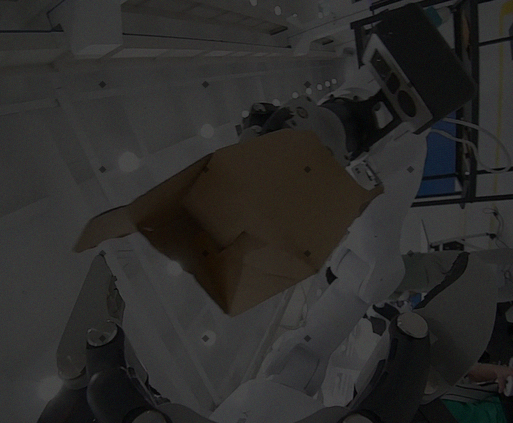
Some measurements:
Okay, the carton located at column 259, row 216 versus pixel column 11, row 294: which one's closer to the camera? the carton located at column 259, row 216
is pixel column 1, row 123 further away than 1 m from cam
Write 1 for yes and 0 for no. 1
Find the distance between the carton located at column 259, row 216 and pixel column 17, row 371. about 3.91 m
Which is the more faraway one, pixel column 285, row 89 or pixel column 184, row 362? pixel column 285, row 89
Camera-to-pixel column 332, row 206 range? about 0.18 m
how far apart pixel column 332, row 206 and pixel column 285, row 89 about 6.33 m
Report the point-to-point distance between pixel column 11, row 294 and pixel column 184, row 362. about 2.22 m
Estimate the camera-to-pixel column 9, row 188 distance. about 2.92 m
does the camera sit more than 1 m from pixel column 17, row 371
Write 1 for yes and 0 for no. 1
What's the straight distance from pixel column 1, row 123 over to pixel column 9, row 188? about 0.66 m
